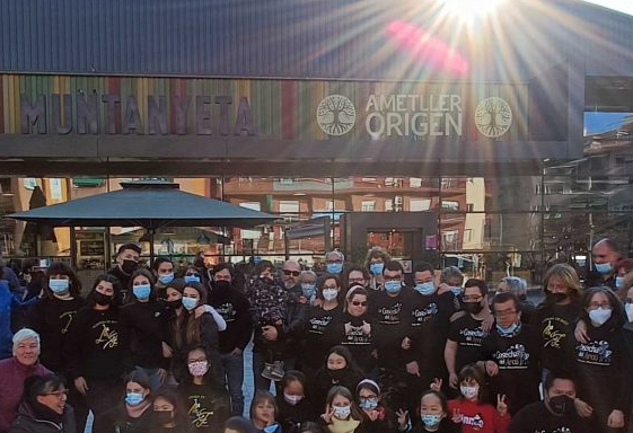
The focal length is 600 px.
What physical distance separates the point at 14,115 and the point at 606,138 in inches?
660

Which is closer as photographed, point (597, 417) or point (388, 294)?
point (597, 417)

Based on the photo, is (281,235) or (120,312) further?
(281,235)

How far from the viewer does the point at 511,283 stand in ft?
18.4

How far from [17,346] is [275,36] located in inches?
592

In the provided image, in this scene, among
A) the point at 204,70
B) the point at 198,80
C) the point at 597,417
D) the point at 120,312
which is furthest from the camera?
the point at 204,70

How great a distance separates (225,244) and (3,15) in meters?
9.03

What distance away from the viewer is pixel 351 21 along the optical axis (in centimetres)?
1857

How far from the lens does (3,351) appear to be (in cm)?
505

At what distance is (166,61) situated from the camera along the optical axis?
17.3 metres

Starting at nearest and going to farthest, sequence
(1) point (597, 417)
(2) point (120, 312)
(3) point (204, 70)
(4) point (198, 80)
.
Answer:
(1) point (597, 417)
(2) point (120, 312)
(4) point (198, 80)
(3) point (204, 70)

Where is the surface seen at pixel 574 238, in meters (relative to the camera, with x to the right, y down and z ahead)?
(7.74, 0.67, 17.99)

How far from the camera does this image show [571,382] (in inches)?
168

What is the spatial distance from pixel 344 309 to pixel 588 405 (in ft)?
7.22

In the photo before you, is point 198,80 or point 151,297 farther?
point 198,80

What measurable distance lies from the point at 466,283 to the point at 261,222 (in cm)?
494

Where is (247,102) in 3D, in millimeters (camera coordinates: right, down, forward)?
(-1686, -2796, 14721)

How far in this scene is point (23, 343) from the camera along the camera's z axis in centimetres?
419

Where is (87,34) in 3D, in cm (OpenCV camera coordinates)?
(-648, -514, 1702)

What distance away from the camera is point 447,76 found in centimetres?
1761

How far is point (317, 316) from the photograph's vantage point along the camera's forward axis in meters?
5.65

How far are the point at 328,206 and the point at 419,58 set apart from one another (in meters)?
5.61

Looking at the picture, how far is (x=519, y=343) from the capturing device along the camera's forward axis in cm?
476
